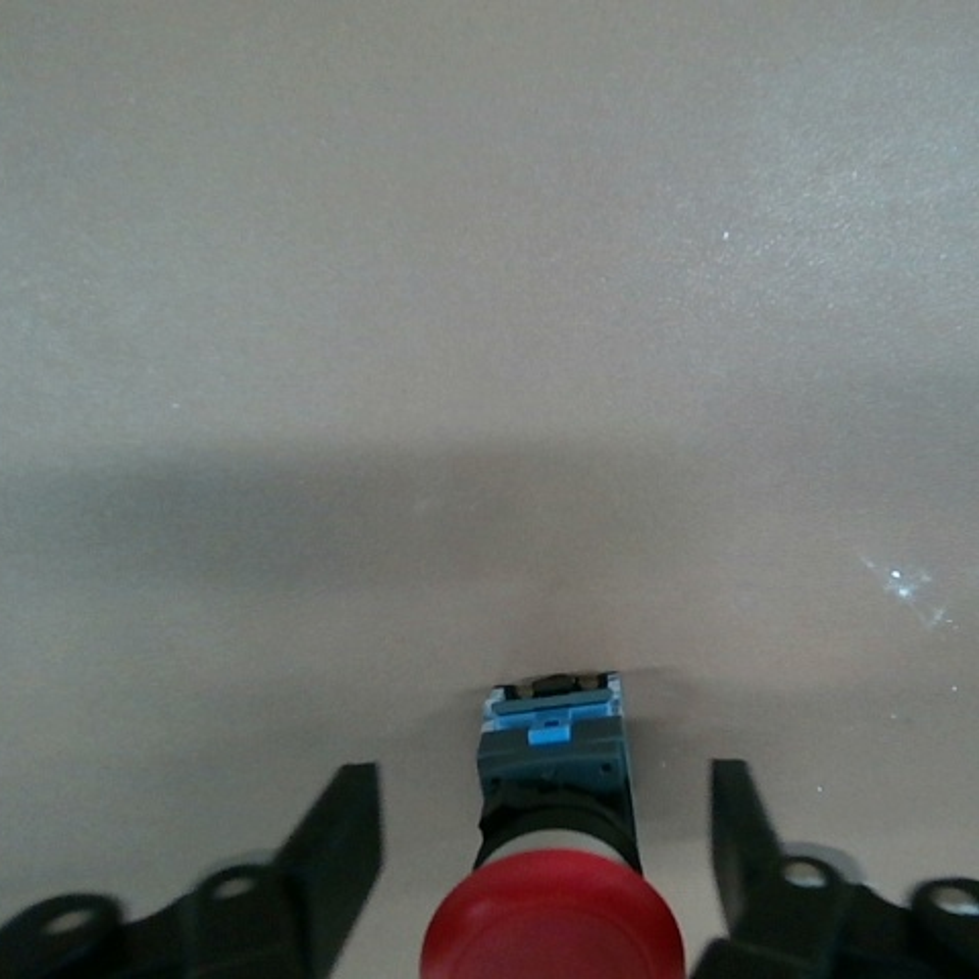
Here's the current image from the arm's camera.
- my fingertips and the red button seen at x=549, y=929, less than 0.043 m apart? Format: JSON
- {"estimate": false}
